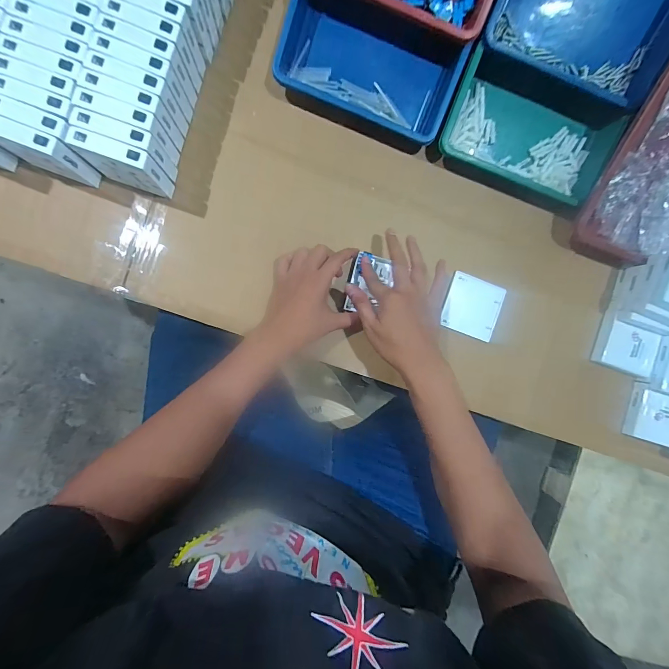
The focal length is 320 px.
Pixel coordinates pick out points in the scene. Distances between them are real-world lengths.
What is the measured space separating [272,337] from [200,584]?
0.799 ft

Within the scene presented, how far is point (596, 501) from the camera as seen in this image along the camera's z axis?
48.94 inches

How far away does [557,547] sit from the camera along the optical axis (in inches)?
50.25

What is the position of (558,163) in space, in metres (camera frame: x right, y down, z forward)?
(0.331, -0.253, 0.479)

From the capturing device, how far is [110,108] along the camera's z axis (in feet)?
1.190

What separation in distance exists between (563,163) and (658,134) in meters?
0.117

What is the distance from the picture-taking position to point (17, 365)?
3.663ft

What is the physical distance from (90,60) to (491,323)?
1.962ft

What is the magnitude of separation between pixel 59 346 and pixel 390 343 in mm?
1276

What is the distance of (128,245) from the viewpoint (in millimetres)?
451

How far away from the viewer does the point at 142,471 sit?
0.317 meters

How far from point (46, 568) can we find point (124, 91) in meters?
0.464

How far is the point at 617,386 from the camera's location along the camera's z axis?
514 mm

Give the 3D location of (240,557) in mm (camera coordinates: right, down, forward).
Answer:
(-71, 169, 246)

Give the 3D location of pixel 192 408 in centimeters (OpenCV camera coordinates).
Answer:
(-15.7, 8.3, 36.1)

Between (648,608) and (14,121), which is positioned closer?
(14,121)

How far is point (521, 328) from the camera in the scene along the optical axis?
1.702ft

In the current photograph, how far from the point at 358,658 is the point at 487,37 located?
64.3cm

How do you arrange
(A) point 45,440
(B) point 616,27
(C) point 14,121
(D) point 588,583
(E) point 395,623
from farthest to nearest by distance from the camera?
1. (D) point 588,583
2. (A) point 45,440
3. (B) point 616,27
4. (C) point 14,121
5. (E) point 395,623

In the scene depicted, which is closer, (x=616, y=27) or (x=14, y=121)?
(x=14, y=121)

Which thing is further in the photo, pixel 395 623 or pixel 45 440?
pixel 45 440

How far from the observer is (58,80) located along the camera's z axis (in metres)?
0.353

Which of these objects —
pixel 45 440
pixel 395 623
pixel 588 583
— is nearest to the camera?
pixel 395 623
